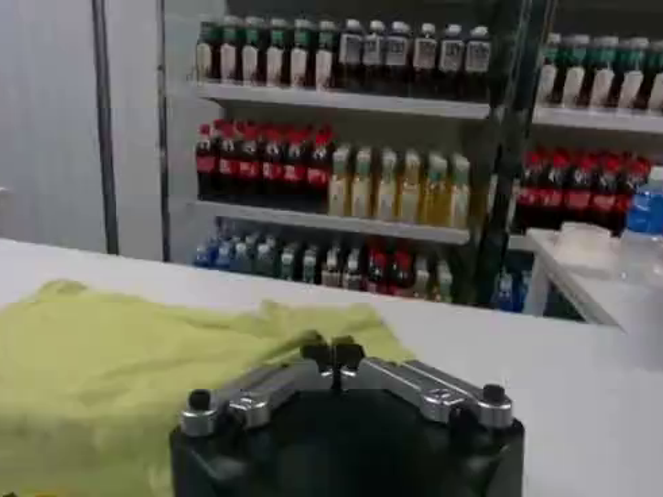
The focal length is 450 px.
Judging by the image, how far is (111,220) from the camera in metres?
2.117

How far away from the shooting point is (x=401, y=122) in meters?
1.611

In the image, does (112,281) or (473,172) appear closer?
(112,281)

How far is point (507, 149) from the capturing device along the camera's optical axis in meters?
1.162

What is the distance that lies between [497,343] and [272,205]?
0.959 meters

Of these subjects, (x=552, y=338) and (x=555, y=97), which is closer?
(x=552, y=338)

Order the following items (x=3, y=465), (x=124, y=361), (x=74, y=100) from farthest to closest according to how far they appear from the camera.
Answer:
1. (x=74, y=100)
2. (x=124, y=361)
3. (x=3, y=465)

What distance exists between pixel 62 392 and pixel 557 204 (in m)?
1.298

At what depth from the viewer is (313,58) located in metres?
1.317

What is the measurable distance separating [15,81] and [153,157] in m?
0.751

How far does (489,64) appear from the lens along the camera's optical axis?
126.8 centimetres

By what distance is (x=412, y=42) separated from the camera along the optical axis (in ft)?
4.176

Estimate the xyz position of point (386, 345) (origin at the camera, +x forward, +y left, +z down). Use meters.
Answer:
(0.499, -0.061, 0.108)

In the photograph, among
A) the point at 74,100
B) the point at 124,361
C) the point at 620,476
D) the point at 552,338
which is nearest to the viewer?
the point at 620,476

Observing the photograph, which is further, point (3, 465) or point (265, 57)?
point (265, 57)

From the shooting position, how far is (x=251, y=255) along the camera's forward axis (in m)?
1.454

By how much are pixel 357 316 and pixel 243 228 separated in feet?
3.839

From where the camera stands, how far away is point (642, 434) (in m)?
0.407

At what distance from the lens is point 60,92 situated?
6.594ft

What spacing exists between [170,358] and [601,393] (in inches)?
17.50

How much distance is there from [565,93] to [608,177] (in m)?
0.264

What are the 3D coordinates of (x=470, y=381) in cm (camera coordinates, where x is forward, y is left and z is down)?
(46.7, -14.5, 13.9)

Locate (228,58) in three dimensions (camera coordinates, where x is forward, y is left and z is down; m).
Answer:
(1.339, 0.309, -0.567)
